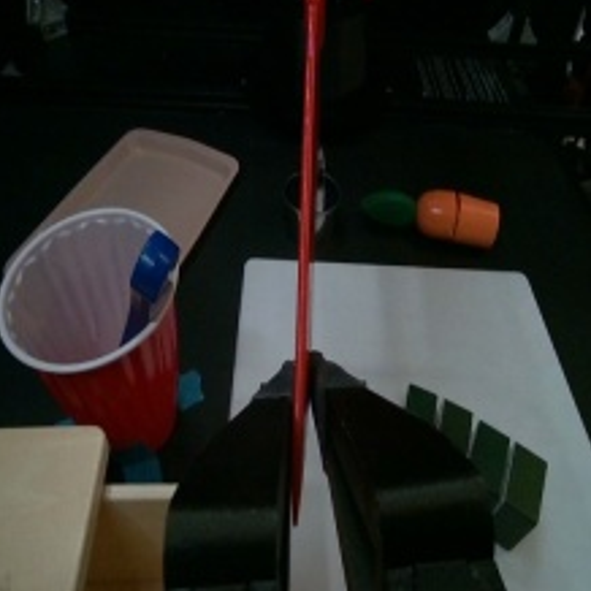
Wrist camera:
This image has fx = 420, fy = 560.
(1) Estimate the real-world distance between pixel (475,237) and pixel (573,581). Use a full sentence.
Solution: The real-world distance between pixel (475,237) and pixel (573,581) is approximately 238 mm.
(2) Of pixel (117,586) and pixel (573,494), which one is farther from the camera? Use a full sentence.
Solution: Seen from the camera, of pixel (573,494) and pixel (117,586) the further one is pixel (573,494).
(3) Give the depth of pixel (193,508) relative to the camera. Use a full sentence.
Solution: The image puts pixel (193,508) at a depth of 72 mm.
